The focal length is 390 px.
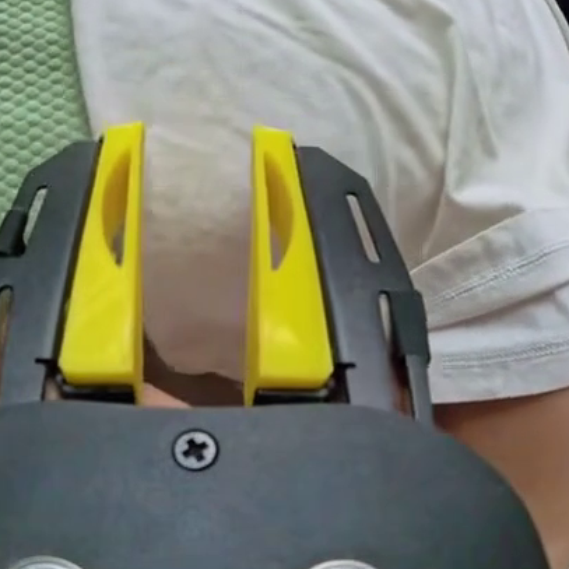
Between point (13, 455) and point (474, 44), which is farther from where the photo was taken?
point (474, 44)

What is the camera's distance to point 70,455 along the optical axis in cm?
5.1

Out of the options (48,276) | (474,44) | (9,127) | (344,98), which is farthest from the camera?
(474,44)

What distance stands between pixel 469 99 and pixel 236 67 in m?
0.191

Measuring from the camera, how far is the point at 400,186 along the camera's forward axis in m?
0.254

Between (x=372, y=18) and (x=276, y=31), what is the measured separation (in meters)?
0.085

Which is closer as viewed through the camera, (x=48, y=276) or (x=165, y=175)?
(x=48, y=276)

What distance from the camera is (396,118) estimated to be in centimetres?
24.2

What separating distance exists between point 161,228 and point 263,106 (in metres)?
0.089

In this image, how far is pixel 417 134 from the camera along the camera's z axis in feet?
0.824

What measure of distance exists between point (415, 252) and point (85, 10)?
0.266m

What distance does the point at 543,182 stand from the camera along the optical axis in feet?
0.988

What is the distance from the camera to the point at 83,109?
0.167m

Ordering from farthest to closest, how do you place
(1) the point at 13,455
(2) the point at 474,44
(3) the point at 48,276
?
1. (2) the point at 474,44
2. (3) the point at 48,276
3. (1) the point at 13,455

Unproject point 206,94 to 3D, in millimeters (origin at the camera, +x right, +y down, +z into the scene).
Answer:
(-40, -101, 191)

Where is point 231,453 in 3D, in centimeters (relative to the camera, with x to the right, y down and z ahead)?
(-0.7, 2.5, 5.7)

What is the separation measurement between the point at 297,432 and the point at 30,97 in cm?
19.6

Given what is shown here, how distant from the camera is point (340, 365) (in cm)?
7.8

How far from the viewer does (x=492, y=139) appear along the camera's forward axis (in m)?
0.284

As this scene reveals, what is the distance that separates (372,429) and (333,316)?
2.6 cm

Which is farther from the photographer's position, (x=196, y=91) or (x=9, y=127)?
(x=196, y=91)

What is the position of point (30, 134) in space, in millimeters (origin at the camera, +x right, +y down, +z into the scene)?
(-125, -68, 157)

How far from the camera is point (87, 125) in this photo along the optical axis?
0.168 meters
